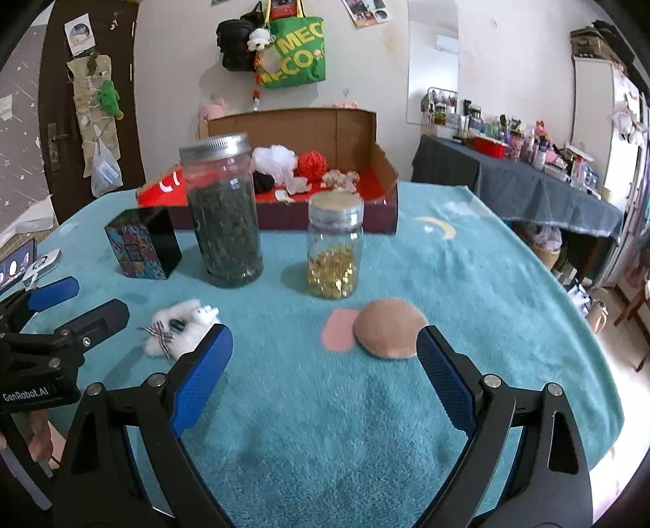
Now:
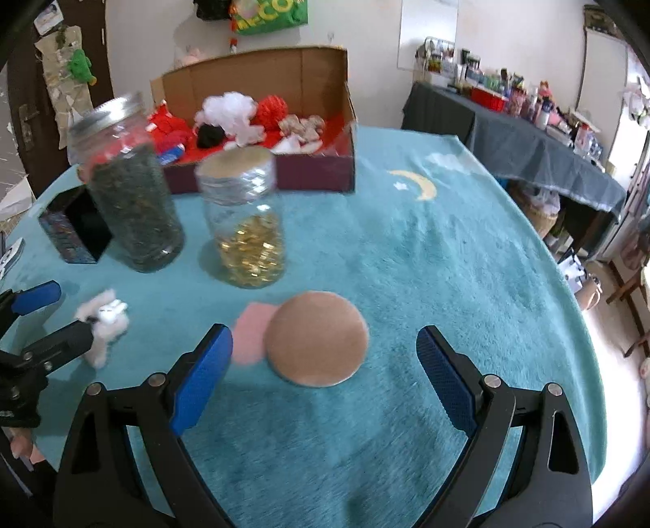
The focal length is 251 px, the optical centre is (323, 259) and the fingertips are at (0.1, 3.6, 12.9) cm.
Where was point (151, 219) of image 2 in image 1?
[246, 241]
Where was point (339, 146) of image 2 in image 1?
[387, 197]
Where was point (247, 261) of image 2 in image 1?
[332, 278]
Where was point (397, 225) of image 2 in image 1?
[431, 256]
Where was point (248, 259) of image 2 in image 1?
[334, 276]
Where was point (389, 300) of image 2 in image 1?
[435, 304]
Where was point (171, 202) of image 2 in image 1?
[258, 230]
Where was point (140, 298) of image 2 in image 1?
[229, 307]
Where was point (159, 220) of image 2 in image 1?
[251, 244]
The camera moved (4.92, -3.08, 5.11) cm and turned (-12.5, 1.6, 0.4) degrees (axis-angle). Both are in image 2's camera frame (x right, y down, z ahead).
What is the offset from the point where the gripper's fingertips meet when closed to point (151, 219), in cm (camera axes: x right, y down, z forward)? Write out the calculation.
In image 1: (246, 241)
Lens distortion: too large to triangulate
Depth: about 14.3 cm
Right of the camera: about -11.9 cm
Down from the camera: about -2.8 cm
From the fingertips = (right, down, depth) - fingertips = (-11.9, -2.8, 14.3) - (0.1, 3.6, 12.9) = (-12.0, -6.4, 1.4) cm
If I closed now, would that point be between the fingertips? no
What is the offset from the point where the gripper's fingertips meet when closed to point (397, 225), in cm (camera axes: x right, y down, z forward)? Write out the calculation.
In image 1: (431, 256)
Lens distortion: too large to triangulate
Depth: about 20.1 cm
Right of the camera: about 6.2 cm
Down from the camera: about -2.8 cm
From the fingertips = (right, down, depth) - fingertips = (6.2, -2.8, 20.1) - (0.1, 3.6, 12.9) = (6.1, -6.4, 7.2) cm
If I closed now, would that point be between the fingertips? no
